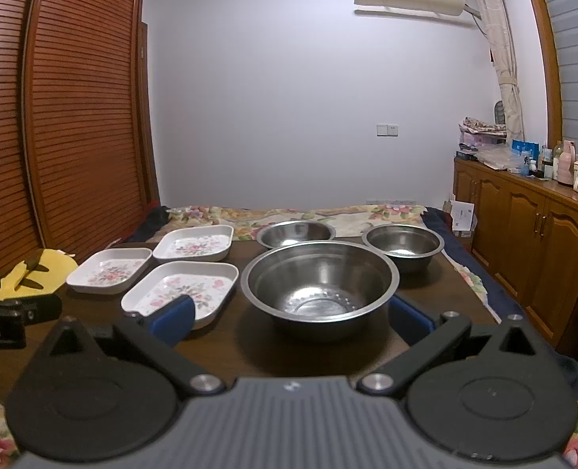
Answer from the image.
**How much is the distance from the plates @ x=181, y=285 to the large bowl @ x=320, y=283 in inches?**
7.9 inches

**closer one? the spot at pixel x=289, y=225 / the plates @ x=181, y=285**
The plates @ x=181, y=285

**Depth of the large bowl @ x=320, y=283 from the viewer in inches?**
14.9 inches

**please estimate depth for the spot at pixel x=258, y=217
Measure in inches.**
60.2 inches

**Which object has the greater depth, the spot at pixel x=207, y=375 or the spot at pixel x=302, y=119?**
The spot at pixel x=302, y=119

**Check whether the spot at pixel x=208, y=339 lies at a greater depth than the spot at pixel x=492, y=331. Write 1 for yes and 0 for no.**
1

**distance from camera to the spot at pixel x=147, y=34 in inches?**
74.3 inches

